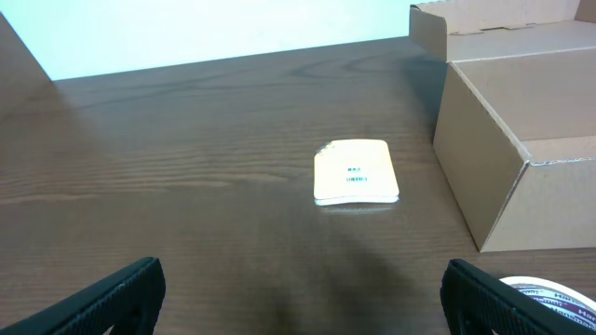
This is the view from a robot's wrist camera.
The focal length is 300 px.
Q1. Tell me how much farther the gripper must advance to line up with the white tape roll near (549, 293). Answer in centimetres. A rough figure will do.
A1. 7 centimetres or so.

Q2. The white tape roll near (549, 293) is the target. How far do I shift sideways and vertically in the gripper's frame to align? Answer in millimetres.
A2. The gripper should go 160 millimetres right and 85 millimetres down.

